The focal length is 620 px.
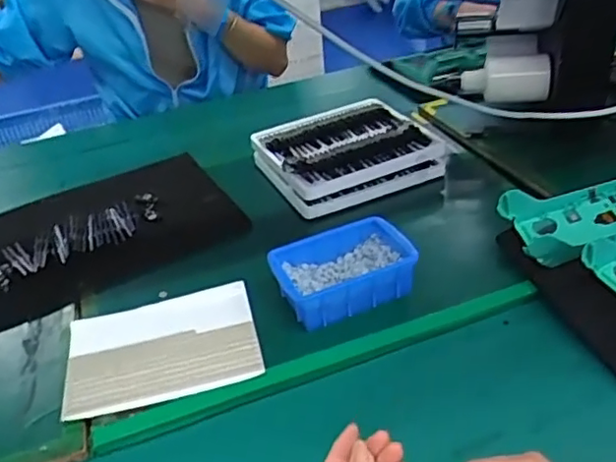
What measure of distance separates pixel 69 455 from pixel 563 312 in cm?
51.5

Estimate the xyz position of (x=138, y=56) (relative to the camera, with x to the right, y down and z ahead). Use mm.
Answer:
(-342, -352, 1243)

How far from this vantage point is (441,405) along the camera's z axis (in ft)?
1.96

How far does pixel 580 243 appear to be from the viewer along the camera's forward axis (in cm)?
66.7

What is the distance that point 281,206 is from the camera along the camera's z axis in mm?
861

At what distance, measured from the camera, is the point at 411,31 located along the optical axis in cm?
148.8

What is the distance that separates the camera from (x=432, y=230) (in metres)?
0.79

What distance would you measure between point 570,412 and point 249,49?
1.05 metres

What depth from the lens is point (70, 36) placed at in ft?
4.12

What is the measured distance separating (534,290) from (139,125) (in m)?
0.82

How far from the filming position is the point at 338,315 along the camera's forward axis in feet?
2.13

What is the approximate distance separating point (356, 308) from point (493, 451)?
194mm

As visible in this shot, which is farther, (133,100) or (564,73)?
(133,100)

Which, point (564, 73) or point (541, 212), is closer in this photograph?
point (541, 212)

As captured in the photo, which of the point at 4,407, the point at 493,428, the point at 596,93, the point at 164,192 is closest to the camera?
the point at 493,428

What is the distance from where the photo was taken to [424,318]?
0.66 m

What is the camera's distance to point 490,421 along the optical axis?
22.82 inches

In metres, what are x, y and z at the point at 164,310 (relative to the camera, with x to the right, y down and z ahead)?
(-0.161, 0.089, 0.693)

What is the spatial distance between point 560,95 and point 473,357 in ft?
1.69

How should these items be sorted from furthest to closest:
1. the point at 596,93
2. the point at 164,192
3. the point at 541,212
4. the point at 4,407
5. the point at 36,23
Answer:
the point at 36,23
the point at 596,93
the point at 164,192
the point at 541,212
the point at 4,407

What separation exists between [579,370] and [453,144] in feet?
1.54

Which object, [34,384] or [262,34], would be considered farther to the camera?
[262,34]

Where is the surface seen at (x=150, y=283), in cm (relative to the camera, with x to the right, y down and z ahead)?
(-19.0, 6.3, 74.3)
